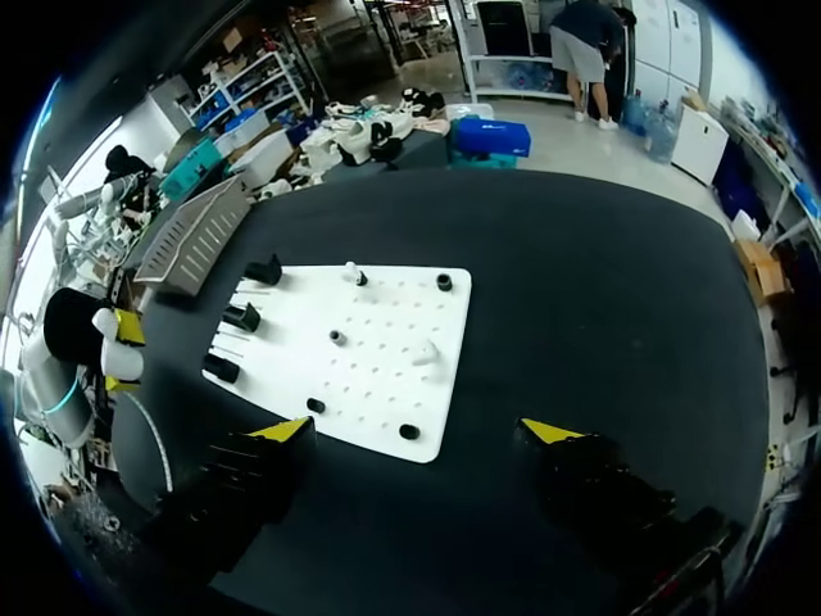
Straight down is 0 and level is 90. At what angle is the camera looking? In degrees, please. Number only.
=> 34
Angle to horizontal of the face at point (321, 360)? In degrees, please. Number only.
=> 0
